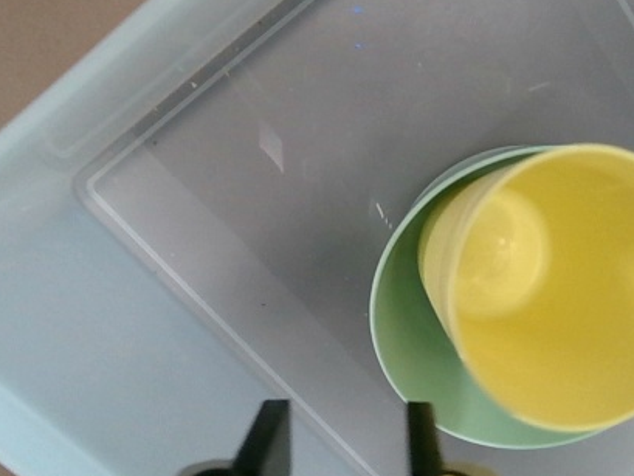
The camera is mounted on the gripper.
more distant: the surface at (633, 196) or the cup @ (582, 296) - The cup @ (582, 296).
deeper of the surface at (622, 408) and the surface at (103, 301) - The surface at (103, 301).
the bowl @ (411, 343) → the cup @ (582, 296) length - 6.9 cm.
